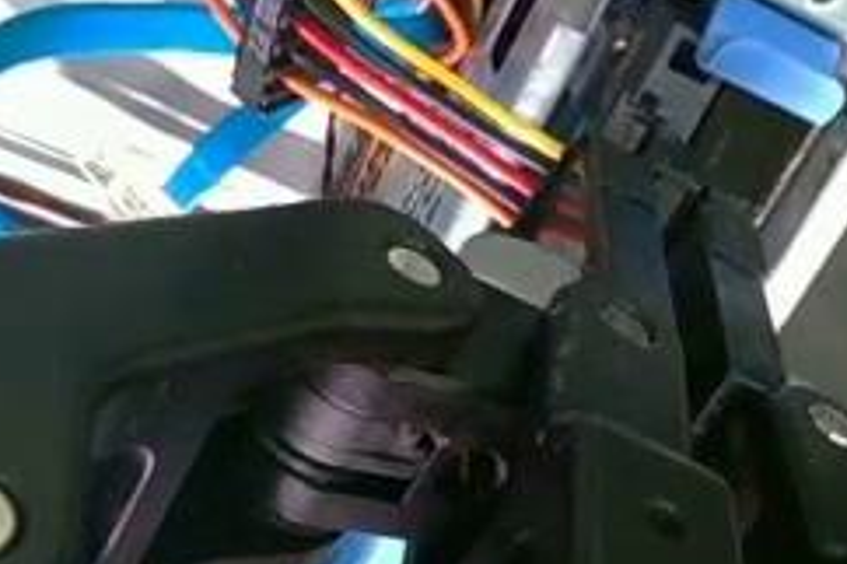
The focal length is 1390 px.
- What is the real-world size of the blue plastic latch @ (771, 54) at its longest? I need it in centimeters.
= 1.7
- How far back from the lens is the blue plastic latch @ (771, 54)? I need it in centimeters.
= 15.5
